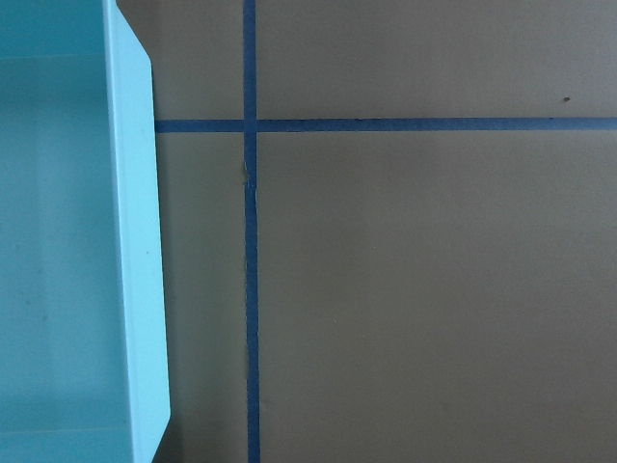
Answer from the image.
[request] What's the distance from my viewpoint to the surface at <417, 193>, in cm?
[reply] Looks like 36.9 cm.
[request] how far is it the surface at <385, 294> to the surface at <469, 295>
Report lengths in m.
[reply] It's about 0.071 m.
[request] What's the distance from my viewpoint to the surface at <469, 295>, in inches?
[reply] Close to 14.7 in.
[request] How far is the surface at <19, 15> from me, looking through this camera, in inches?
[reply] I'd estimate 11.9 in.
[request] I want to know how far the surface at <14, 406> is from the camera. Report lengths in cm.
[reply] 36.3 cm or so.
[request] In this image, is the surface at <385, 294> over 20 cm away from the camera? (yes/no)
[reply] Yes.
